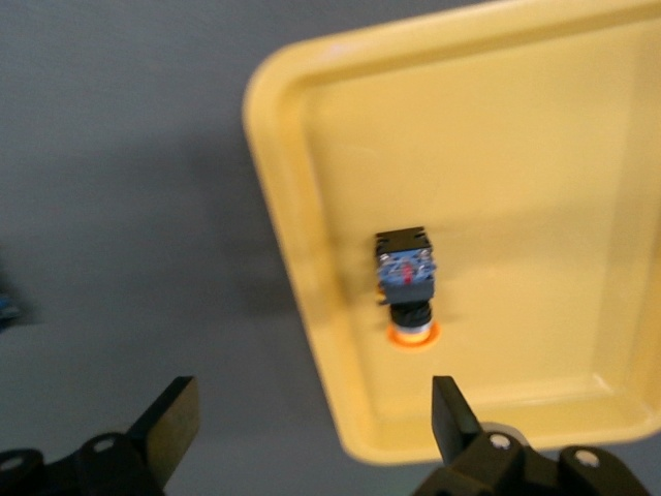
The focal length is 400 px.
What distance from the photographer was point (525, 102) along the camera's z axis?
0.733ft

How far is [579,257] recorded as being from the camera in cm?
27.1

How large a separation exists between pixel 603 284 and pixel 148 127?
322 mm

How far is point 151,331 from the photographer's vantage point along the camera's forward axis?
0.318m

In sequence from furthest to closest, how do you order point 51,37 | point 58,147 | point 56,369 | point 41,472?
1. point 56,369
2. point 58,147
3. point 51,37
4. point 41,472

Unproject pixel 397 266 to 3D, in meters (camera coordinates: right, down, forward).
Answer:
(0.039, 0.010, 0.244)

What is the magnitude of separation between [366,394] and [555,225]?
0.198m

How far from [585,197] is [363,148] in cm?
14.4

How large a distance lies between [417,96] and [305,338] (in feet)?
0.637

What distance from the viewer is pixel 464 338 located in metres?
0.309

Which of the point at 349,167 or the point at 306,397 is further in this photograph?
the point at 306,397

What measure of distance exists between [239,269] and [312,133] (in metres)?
0.112

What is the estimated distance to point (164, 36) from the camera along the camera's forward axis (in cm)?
21.5

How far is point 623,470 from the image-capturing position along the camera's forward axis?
0.093 metres

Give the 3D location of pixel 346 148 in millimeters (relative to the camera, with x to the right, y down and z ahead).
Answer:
(8, -60, 238)

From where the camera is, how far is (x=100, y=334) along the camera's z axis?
32.1cm

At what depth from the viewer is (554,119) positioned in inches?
8.96

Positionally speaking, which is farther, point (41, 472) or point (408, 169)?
point (408, 169)

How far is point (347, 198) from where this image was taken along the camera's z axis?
0.834 feet

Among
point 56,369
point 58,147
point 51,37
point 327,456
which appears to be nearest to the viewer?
point 51,37

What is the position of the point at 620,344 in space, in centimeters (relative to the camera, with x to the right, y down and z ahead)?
(22.4, 7.4, 30.9)

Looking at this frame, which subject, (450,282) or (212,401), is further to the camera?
(212,401)

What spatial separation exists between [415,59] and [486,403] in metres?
0.285
